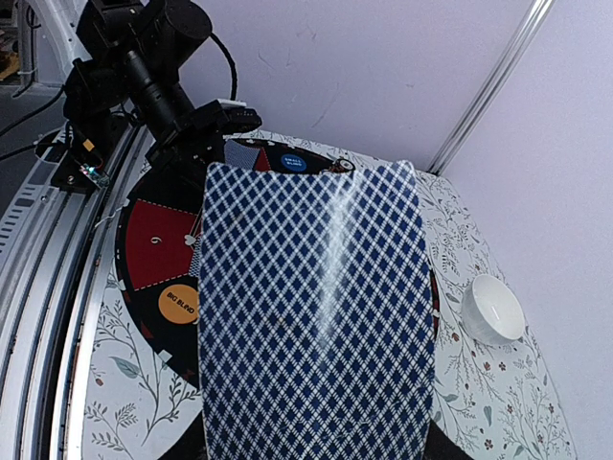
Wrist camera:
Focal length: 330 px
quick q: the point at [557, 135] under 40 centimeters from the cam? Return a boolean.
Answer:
false
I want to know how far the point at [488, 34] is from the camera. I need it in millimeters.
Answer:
573
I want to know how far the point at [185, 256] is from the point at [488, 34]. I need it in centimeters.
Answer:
75.8
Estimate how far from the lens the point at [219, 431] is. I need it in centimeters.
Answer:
5.7
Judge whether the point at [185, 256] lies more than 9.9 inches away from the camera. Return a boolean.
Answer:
true
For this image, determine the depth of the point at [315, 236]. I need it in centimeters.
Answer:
7.8
